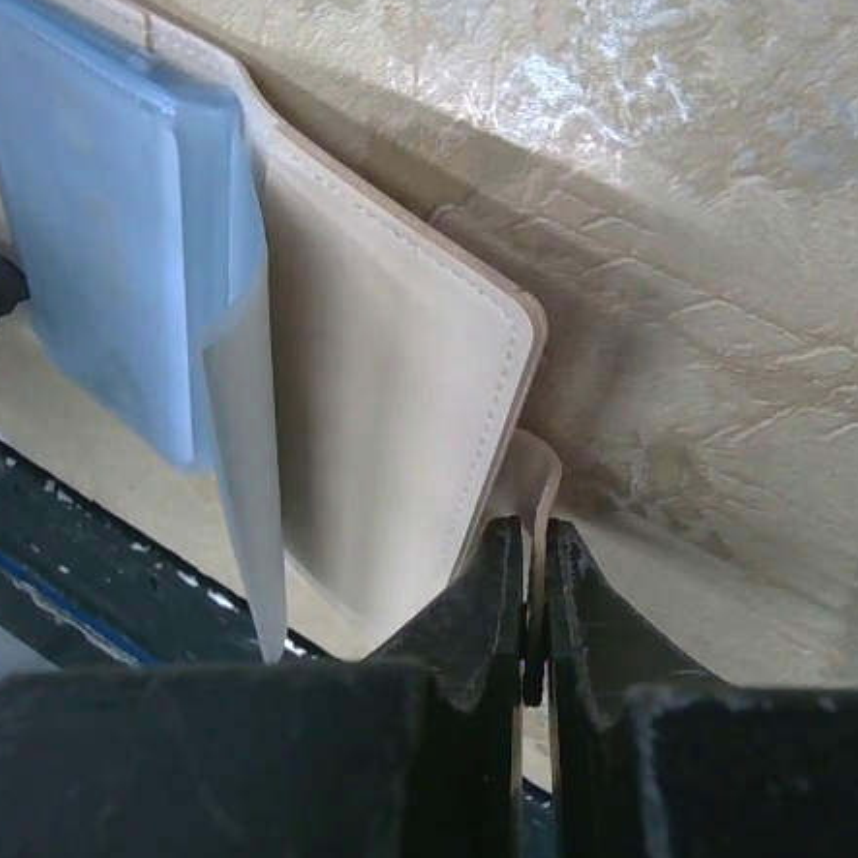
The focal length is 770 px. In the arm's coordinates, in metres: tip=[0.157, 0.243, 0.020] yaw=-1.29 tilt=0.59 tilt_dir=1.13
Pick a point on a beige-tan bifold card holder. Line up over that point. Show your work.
Beige-tan bifold card holder: at (367, 463)
Spot straight below the gripper: (560, 509)
Offset right in the image: about -0.036 m
Offset up in the image: about 0.010 m
Image right, in the arm's axes = (cos(yaw), sin(yaw)) = (cos(-1.29), sin(-1.29)) = (0.277, -0.961)
Image up, in the arm's axes = (-sin(yaw), cos(yaw)) = (0.961, 0.277)
Move = offset right * image right + offset up * image up = -0.036 * (0.277, -0.961) + 0.010 * (0.961, 0.277) = (0.000, 0.037) m
New position = tip + move = (0.157, 0.243) + (0.000, 0.037) = (0.157, 0.280) m
Distance to move = sqrt(0.000^2 + 0.037^2) = 0.037 m
Already lined up (within 0.02 m)? 0.037 >= 0.02, so no
